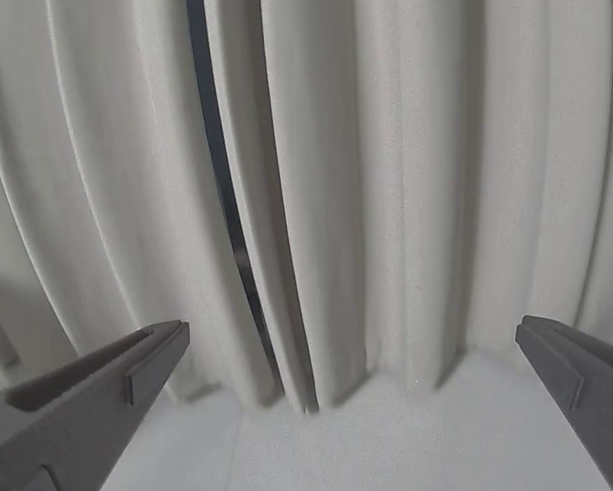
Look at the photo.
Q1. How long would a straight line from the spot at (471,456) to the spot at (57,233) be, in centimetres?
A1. around 84.0 cm

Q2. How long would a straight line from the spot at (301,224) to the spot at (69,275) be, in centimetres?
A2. around 49.9 cm

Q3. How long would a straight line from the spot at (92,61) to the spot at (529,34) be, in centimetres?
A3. around 64.1 cm

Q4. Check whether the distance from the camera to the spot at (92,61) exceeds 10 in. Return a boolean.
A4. true

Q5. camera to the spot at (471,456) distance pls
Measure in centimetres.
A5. around 56.8 cm

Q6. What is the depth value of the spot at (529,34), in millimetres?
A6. around 376 mm

